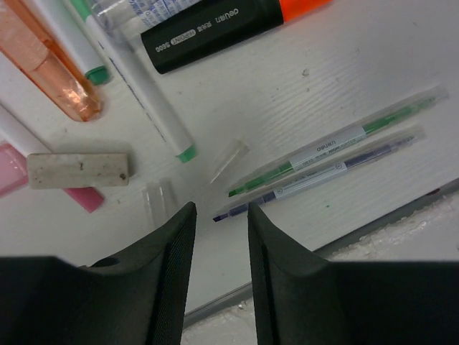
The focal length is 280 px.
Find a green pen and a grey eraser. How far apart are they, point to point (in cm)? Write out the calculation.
Green pen: at (324, 147), depth ~ 17.2 cm
Grey eraser: at (64, 170), depth ~ 16.2 cm
Gap across the image ~ 15.5 cm
Depth gap = 17.2 - 16.2 = 1.0 cm
Straight-line distance = sqrt(gap across the image**2 + depth gap**2) = sqrt(15.5**2 + 1.0**2) = 15.5 cm
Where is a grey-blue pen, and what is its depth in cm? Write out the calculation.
Location: (313, 179)
Edges: (214, 218), (422, 133)
Size in pixels = sqrt((422 - 214)**2 + (218 - 133)**2) = 225 px
Actual size ~ 14.6 cm
Depth = focal length * actual size / size in pixels = 280 * 14.6 / 225 = 18.2 cm
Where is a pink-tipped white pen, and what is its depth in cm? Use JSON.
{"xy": [15, 133], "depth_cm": 16.6}
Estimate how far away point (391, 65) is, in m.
0.16
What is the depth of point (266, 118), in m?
0.17
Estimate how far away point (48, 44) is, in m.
0.15
